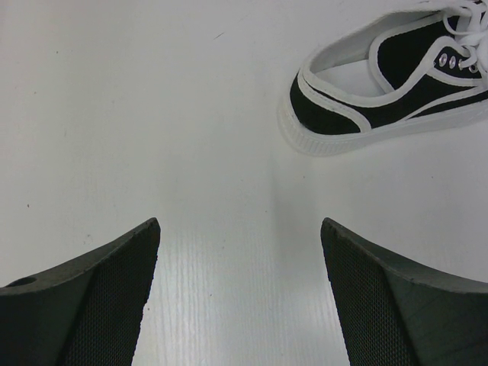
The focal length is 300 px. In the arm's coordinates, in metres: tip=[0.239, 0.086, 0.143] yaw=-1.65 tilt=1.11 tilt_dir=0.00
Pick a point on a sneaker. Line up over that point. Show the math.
Sneaker: pixel (400, 97)
Spot straight below the gripper: (263, 238)
Offset right in the picture ≈ 0.109 m
Offset up in the picture ≈ 0.096 m
Picture right, in the arm's axes = (cos(yaw), sin(yaw)) = (cos(-1.65), sin(-1.65)) = (-0.079, -0.997)
Picture up, in the arm's axes = (-sin(yaw), cos(yaw)) = (0.997, -0.079)
Move = offset right × picture right + offset up × picture up = 0.109 × (-0.079, -0.997) + 0.096 × (0.997, -0.079) = (0.087, -0.116) m
Target = tip + move = (0.239, 0.086) + (0.087, -0.116) = (0.326, -0.030) m
Length of the move = √(0.087² + (-0.116)²) = 0.145 m
Lined up before moving (within 0.02 m)? 0.145 ≥ 0.02, so no
